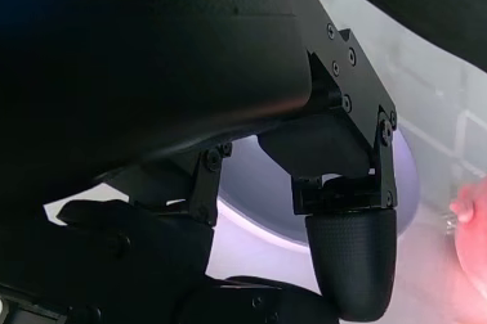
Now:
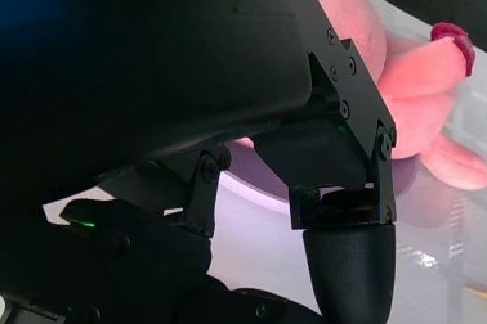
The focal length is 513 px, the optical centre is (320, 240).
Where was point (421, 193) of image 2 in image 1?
[419, 228]
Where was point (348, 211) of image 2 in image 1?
moved
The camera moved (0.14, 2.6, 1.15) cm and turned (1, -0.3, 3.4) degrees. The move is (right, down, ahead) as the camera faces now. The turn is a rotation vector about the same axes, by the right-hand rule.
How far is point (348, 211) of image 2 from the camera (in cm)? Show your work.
Same point in image 1: it moved, so can't triangulate
Estimated depth ≈ 13.1 cm
